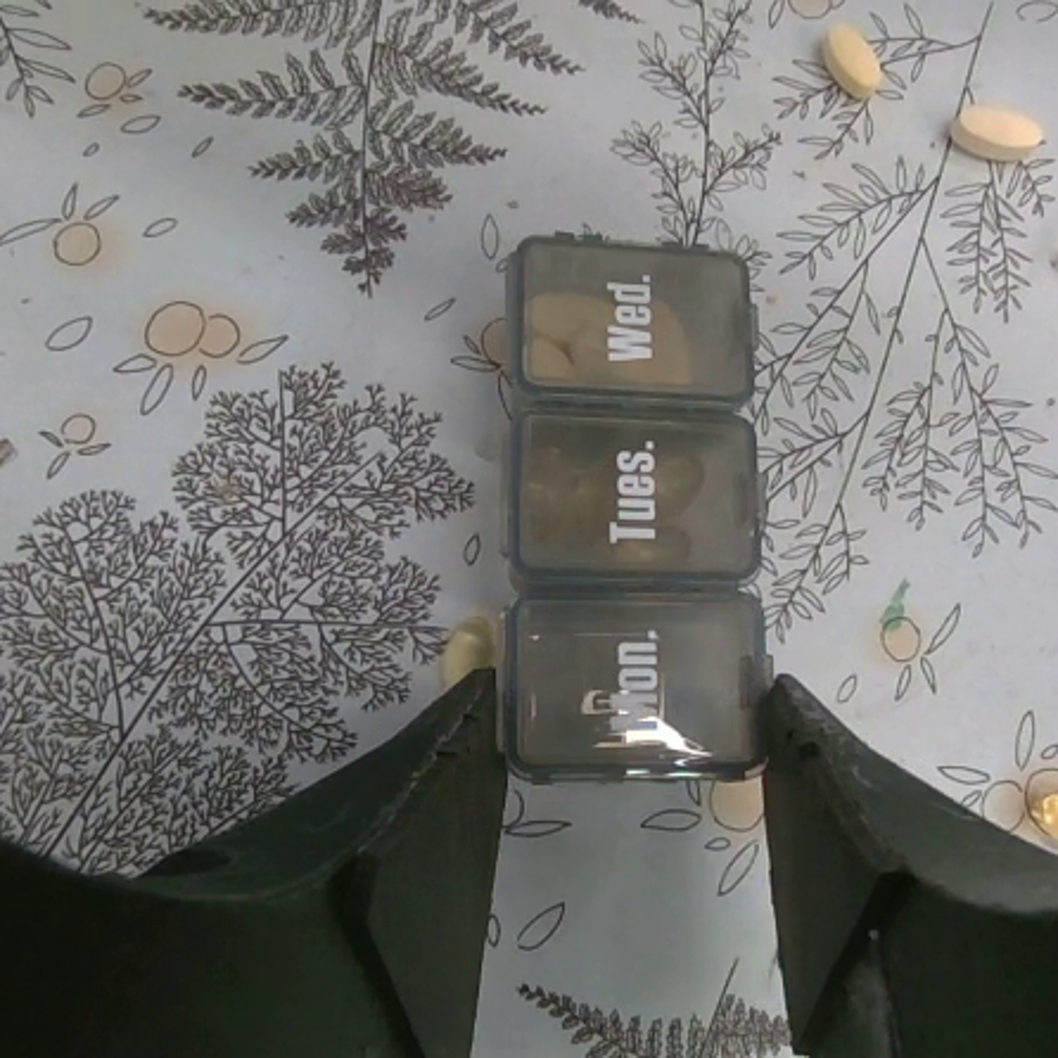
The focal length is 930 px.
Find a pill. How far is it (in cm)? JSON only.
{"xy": [990, 131], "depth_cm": 19.5}
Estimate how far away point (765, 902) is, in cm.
16.4
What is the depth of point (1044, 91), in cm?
20.6
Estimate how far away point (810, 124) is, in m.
0.195
